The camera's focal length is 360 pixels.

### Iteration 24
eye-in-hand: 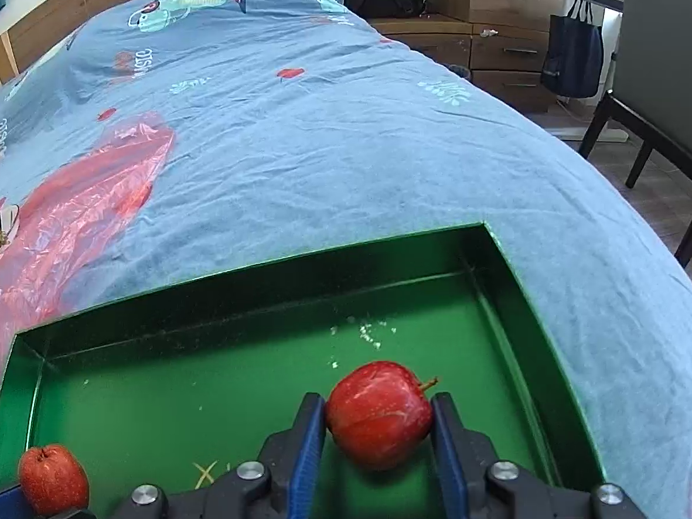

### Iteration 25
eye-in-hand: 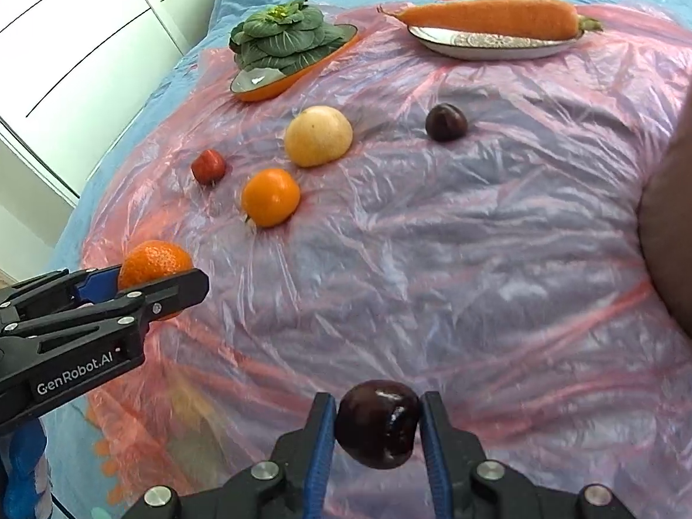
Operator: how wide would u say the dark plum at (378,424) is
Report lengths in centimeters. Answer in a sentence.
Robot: The width of the dark plum at (378,424) is 2.6 cm.
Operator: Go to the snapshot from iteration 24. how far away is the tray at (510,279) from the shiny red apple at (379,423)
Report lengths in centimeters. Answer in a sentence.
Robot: The shiny red apple at (379,423) and the tray at (510,279) sit about 8.4 cm from each other.
